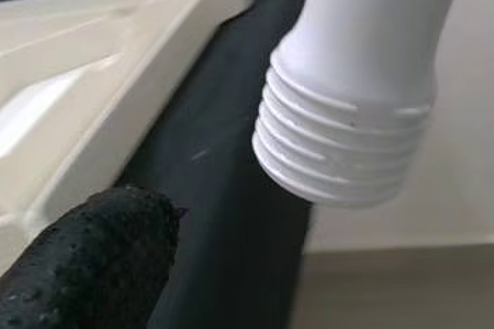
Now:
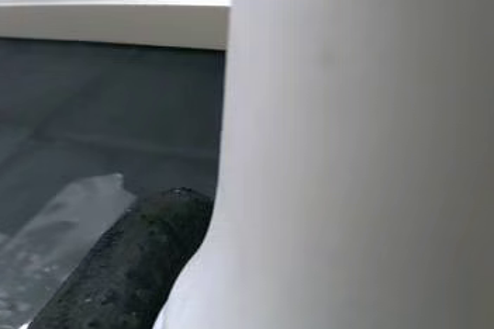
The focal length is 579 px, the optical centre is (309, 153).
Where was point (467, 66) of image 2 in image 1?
out of view
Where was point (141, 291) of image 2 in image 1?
on the gripper
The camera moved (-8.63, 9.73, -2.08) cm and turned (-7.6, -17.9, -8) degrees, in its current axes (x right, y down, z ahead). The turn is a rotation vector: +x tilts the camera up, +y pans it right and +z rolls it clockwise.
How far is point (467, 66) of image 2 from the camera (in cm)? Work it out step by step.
Same point in image 1: out of view, so can't triangulate
Depth by eye ≈ 5.5 cm
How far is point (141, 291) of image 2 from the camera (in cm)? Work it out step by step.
Same point in image 1: it moves with the camera, so can't triangulate
Depth by eye ≈ 6.6 cm
